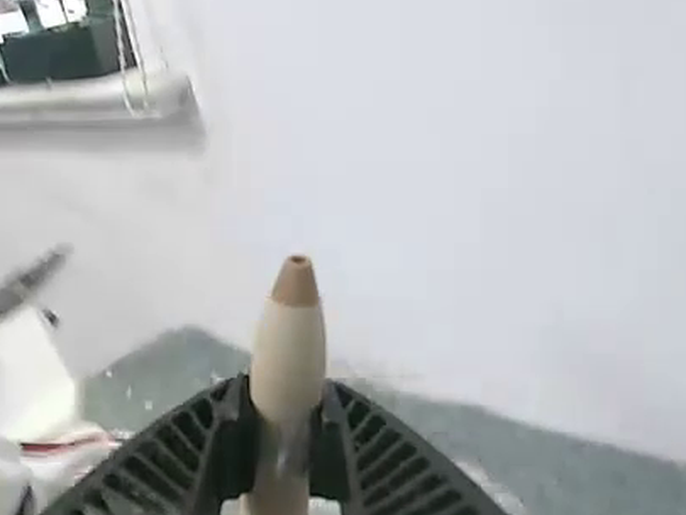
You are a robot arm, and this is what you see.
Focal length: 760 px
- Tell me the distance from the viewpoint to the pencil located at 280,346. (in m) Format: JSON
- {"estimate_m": 0.119}
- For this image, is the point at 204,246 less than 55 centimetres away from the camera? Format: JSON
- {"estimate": false}
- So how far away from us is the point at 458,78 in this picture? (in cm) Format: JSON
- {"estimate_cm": 51.2}
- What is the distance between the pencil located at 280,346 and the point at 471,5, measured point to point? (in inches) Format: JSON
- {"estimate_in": 16.4}
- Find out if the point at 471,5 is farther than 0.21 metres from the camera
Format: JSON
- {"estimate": true}
